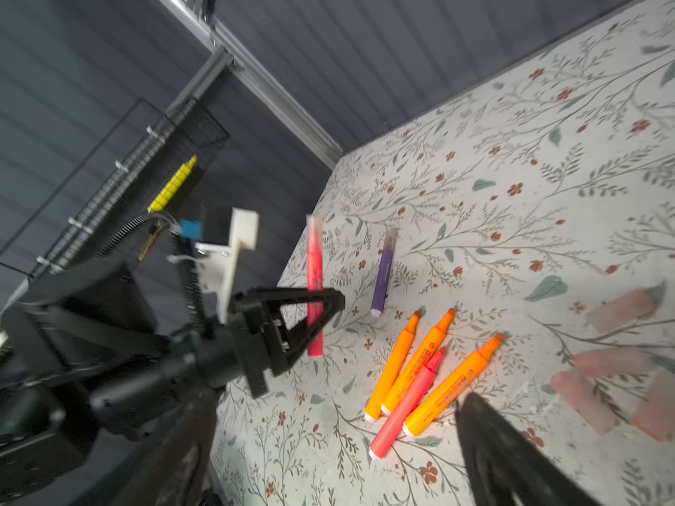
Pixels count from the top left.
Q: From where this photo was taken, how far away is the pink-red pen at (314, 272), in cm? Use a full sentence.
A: From the lens, the pink-red pen at (314, 272) is about 26.6 cm away.
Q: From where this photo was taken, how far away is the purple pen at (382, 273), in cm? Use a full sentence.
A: From the lens, the purple pen at (382, 273) is about 40.2 cm away.
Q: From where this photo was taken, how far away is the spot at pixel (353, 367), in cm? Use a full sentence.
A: From the lens, the spot at pixel (353, 367) is about 36.9 cm away.
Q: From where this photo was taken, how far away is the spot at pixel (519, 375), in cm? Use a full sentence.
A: From the lens, the spot at pixel (519, 375) is about 23.2 cm away.
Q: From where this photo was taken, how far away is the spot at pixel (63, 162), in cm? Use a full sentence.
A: From the lens, the spot at pixel (63, 162) is about 51.1 cm away.
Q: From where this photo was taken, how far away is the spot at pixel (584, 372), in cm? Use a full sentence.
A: From the lens, the spot at pixel (584, 372) is about 20.0 cm away.
